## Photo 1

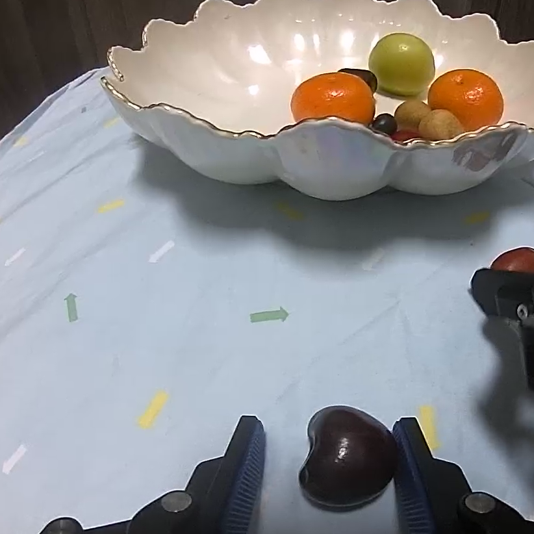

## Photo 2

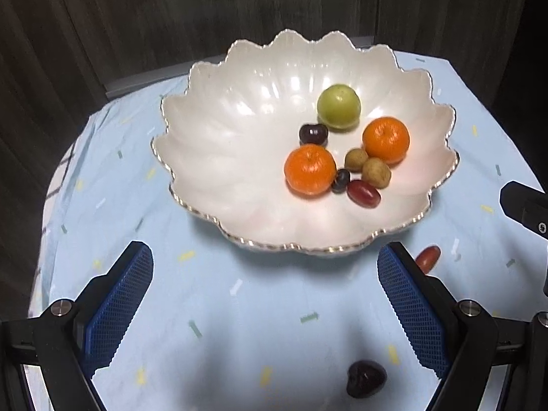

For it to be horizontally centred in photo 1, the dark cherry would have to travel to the left.
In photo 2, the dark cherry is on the right.
